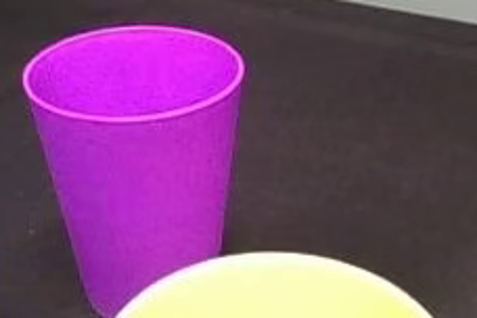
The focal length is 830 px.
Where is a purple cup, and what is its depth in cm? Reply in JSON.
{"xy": [134, 130], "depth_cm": 21.2}
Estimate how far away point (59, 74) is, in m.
0.255
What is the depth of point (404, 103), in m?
0.393
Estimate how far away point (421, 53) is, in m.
0.440
